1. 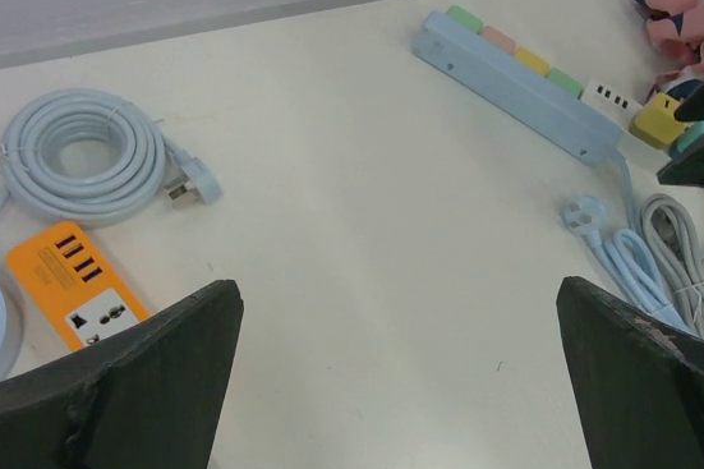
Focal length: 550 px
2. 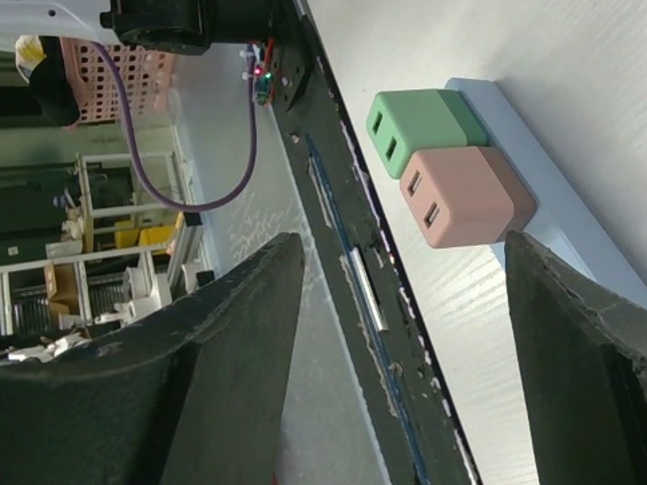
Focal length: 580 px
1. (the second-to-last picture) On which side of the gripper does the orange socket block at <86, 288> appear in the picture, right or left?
Left.
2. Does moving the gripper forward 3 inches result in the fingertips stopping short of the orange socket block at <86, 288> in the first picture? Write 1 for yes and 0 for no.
1
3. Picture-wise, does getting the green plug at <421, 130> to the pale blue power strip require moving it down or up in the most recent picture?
Down.
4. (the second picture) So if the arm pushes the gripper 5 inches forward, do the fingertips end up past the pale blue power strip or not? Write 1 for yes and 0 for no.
1
